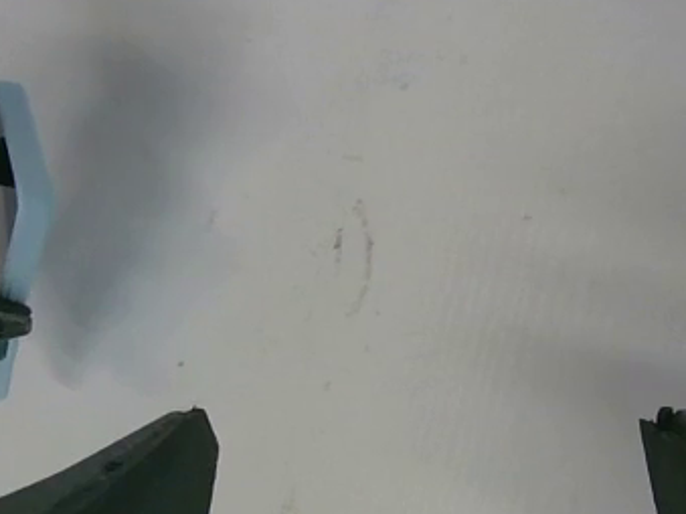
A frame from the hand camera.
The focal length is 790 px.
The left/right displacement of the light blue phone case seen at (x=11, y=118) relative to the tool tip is 6.6 inches to the left.
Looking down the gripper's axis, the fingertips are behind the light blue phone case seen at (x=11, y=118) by 7.1 inches.
